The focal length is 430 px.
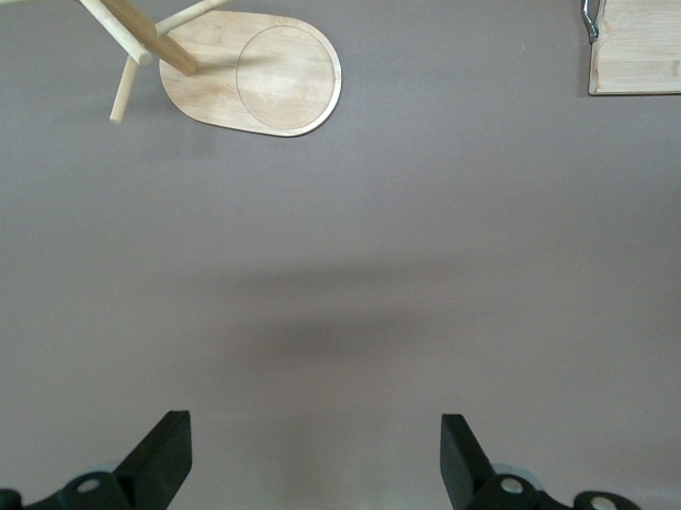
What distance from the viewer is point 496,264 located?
57.0cm

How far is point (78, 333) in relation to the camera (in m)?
0.580

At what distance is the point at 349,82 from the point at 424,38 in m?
0.105

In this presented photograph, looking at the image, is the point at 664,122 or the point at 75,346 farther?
the point at 75,346

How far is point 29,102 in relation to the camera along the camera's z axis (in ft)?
1.717

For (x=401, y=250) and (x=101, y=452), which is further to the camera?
(x=101, y=452)

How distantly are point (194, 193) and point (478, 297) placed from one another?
0.402 meters

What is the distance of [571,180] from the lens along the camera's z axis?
54.9 centimetres

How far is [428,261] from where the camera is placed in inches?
22.35

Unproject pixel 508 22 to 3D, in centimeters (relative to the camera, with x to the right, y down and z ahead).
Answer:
(20.4, -28.2, 51.3)

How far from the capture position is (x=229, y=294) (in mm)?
573

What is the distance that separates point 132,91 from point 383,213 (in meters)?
0.346

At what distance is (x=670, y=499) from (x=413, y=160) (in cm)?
65.8

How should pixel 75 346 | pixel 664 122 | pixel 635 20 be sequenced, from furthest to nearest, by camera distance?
pixel 75 346
pixel 664 122
pixel 635 20

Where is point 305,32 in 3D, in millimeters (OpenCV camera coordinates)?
(-42, -265, 506)

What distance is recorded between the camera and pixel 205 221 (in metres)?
0.554

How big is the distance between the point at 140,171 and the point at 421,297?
401 mm

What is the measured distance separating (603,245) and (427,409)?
0.333 metres

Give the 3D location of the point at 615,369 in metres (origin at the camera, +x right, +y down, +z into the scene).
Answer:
(0.397, 0.165, 0.602)

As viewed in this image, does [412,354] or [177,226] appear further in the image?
[412,354]

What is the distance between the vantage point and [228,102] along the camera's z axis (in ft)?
1.713

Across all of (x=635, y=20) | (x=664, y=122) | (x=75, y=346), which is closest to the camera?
(x=635, y=20)

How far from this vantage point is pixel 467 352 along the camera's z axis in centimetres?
59.3
